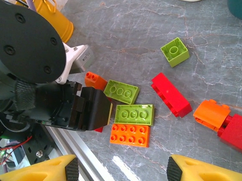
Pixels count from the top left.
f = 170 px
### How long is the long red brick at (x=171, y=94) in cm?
6.9cm

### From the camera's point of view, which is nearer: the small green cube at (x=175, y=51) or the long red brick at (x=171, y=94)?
the long red brick

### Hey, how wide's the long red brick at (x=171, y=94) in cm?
2.5cm

